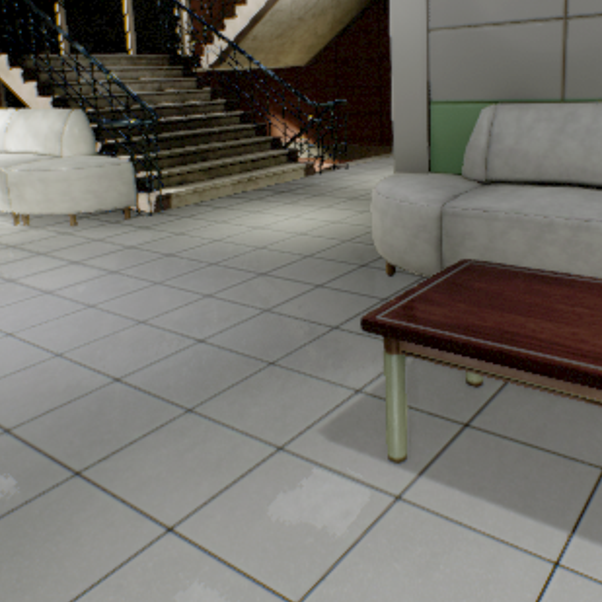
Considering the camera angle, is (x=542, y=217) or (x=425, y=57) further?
(x=425, y=57)

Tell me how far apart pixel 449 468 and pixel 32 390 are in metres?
1.88

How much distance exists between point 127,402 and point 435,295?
1409 millimetres

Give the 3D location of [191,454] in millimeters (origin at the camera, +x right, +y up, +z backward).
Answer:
(-386, -535, -2395)

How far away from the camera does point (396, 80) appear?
4.29 metres

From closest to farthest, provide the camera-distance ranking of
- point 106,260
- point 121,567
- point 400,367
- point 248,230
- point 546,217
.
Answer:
1. point 121,567
2. point 400,367
3. point 546,217
4. point 106,260
5. point 248,230

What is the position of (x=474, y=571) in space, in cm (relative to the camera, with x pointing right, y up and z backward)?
(47, -71, -177)

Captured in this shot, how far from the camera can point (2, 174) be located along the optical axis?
20.2 ft

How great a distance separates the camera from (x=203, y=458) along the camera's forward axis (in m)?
2.37

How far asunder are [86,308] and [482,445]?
260 centimetres

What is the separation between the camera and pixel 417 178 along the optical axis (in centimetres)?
398

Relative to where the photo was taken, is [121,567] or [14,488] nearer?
[121,567]

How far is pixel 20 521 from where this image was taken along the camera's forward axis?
213cm

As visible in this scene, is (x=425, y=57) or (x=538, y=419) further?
(x=425, y=57)

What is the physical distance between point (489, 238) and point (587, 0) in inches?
61.6

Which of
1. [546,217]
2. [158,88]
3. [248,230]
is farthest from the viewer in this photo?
[158,88]

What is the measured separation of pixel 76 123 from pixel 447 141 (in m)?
4.07

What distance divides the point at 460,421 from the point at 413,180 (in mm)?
1949

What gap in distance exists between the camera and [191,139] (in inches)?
310

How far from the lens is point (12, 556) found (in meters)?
1.99

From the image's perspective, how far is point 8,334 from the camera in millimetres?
3633

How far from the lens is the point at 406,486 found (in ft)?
6.99

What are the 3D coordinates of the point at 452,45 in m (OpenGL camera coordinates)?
(1.03, 1.74, -3.97)
